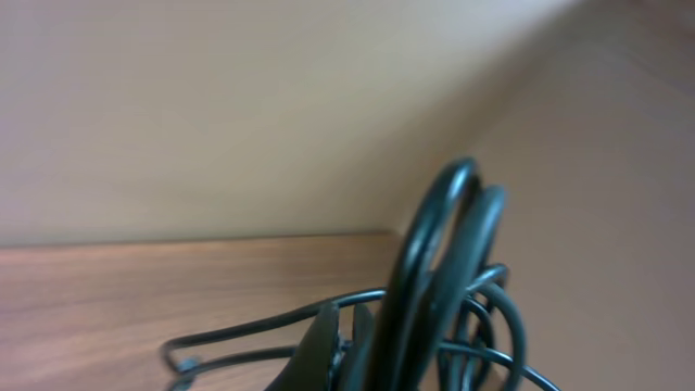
(1) please estimate depth for point <556, 260>
Solution: 76.1 centimetres.
(2) Which of point <114, 100> or point <373, 180> is the shorter distance from the camera?
Solution: Point <114, 100>.
(3) Ranking point <262, 294> and point <109, 273> by distance from the camera, which comes out farther?
Solution: Point <262, 294>.
(4) For point <227, 23> and point <670, 164>, which is farther from the camera?
Solution: Point <670, 164>.
